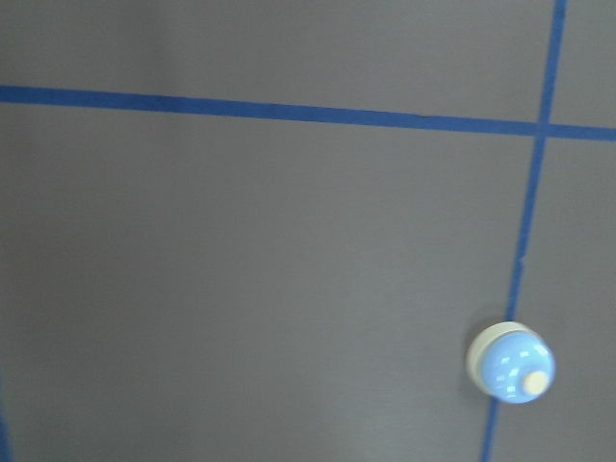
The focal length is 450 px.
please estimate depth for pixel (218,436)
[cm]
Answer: Its depth is about 35.9 cm.
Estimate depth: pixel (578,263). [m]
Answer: Close to 0.375 m.
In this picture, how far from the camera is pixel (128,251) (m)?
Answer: The depth is 0.308 m.
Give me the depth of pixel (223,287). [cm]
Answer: Around 32.6 cm.
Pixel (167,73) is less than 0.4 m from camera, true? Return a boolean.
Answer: true
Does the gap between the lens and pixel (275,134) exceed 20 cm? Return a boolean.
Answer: true
